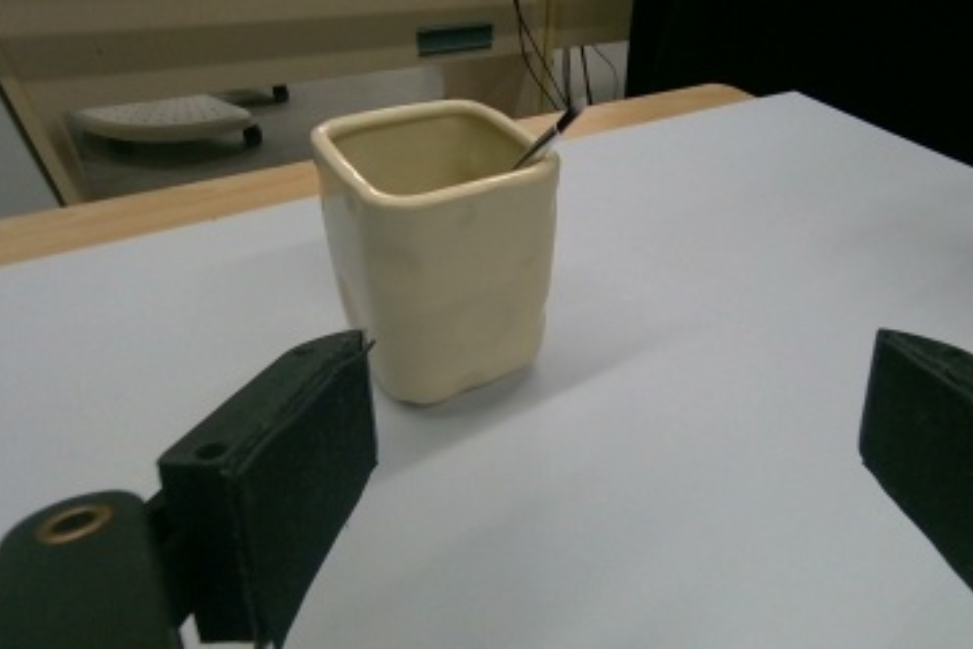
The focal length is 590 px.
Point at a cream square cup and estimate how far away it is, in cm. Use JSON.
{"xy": [439, 220], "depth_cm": 20.3}
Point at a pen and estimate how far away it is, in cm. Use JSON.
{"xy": [541, 144], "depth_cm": 23.5}
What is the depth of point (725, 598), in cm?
21.3
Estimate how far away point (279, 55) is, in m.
1.280
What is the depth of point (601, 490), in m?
0.243
